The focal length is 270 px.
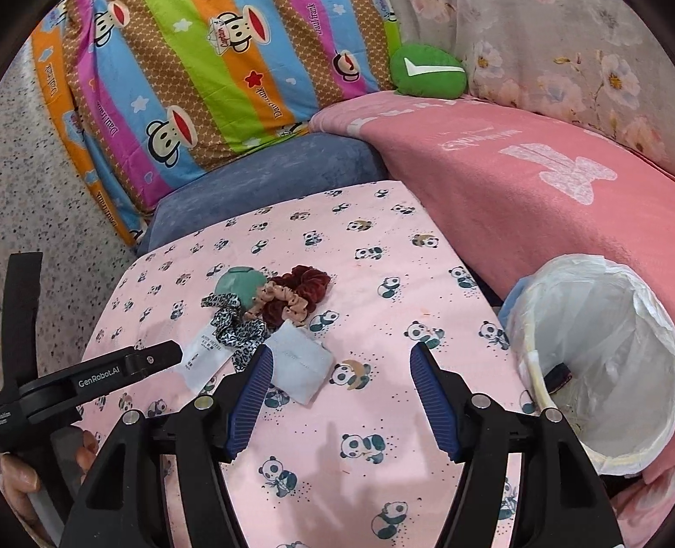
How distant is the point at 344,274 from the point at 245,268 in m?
0.121

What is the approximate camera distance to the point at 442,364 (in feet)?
0.691

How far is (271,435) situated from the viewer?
0.642 ft

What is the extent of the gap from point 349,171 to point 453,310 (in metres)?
0.599

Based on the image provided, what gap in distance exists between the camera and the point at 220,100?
0.732m

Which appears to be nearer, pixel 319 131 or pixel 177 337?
pixel 177 337

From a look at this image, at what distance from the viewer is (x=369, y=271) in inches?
12.44

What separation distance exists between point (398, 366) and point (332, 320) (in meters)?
0.087

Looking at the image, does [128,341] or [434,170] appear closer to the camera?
[128,341]

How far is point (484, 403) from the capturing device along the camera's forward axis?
0.070 metres

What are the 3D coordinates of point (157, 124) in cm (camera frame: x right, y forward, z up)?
(-62.4, 66.3, 52.3)

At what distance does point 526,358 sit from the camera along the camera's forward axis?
0.576 feet

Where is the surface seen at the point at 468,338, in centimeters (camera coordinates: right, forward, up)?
(12.0, 22.2, -5.9)

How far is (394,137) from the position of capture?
0.601m

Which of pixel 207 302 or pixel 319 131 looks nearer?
pixel 207 302

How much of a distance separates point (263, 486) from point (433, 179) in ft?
1.938

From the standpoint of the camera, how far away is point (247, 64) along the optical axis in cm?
69.5

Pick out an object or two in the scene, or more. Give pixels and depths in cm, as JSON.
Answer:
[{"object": "blue cushion", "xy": [271, 174], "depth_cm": 70.1}, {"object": "striped monkey-print quilt", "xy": [189, 79], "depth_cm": 62.2}, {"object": "pale blue packet", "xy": [303, 366], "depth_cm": 20.5}, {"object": "green pillow", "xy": [426, 71], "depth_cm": 88.0}, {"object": "pink blanket", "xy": [534, 187], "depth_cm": 31.6}]
